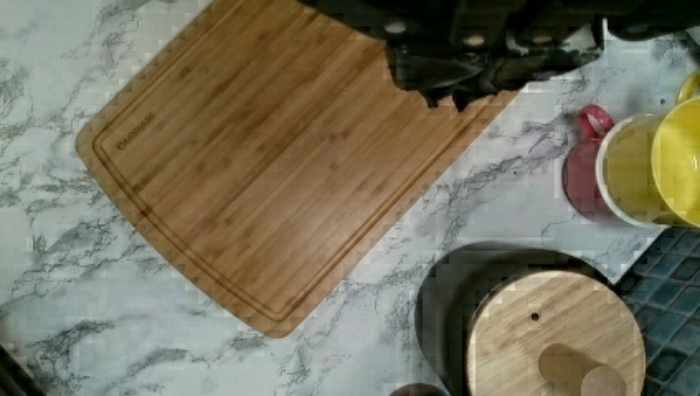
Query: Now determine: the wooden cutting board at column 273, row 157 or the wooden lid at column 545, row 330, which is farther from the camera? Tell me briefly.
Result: The wooden cutting board is the more distant one.
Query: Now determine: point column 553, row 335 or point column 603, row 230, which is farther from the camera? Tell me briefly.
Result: Point column 603, row 230 is the more distant one.
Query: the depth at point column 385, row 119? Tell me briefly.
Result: Somewhere near 53.6 centimetres.
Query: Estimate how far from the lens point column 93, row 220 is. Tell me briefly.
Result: Depth: 52.3 centimetres.
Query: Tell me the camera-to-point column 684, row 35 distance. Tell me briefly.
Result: Close to 58.1 centimetres.
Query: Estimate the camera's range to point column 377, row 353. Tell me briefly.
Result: That's 53.6 centimetres.
